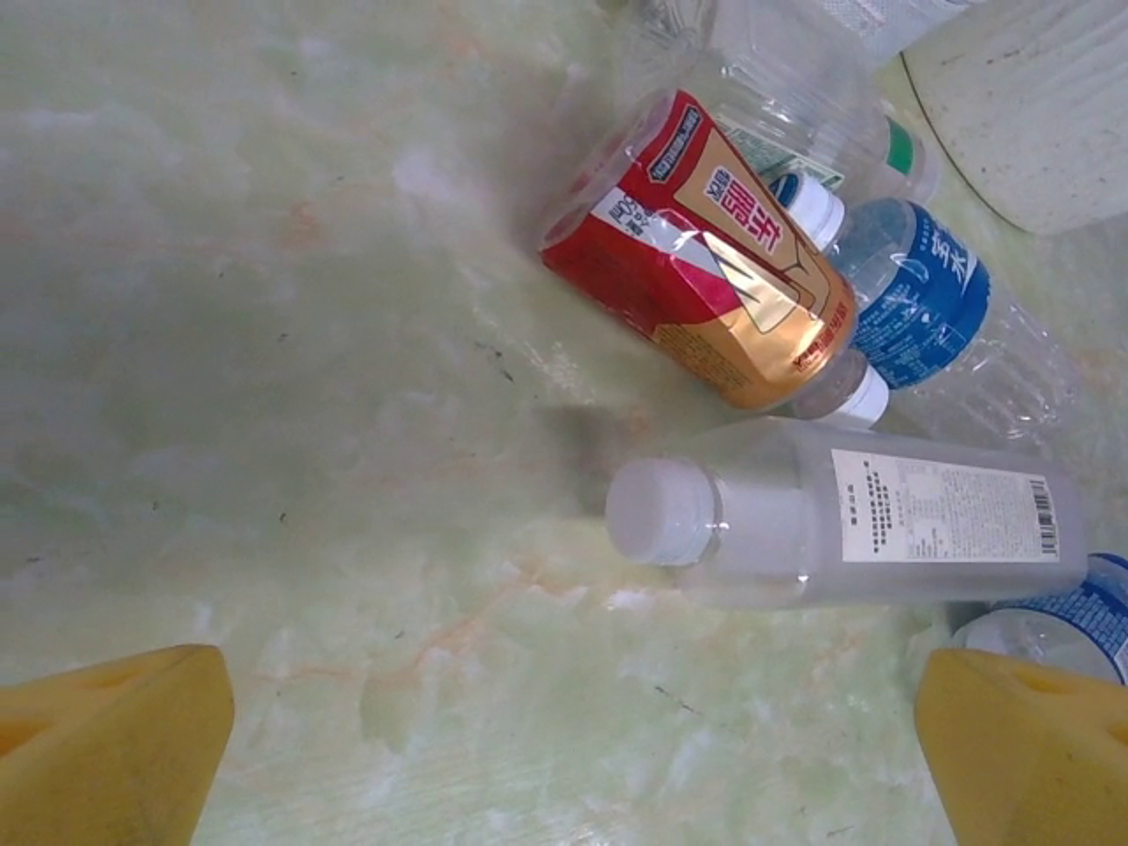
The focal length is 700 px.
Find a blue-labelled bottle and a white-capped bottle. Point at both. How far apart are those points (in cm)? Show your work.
Blue-labelled bottle: pixel (977, 374), depth ~ 27.0 cm
White-capped bottle: pixel (778, 512), depth ~ 19.2 cm
Offset across the image ~ 11.2 cm
Depth offset = 27.0 - 19.2 = 7.8 cm
Distance = sqrt(offset across the image**2 + depth offset**2) = sqrt(11.2**2 + 7.8**2) = 13.6 cm
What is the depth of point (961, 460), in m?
0.238
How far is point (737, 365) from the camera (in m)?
0.219
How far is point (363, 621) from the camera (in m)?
0.179
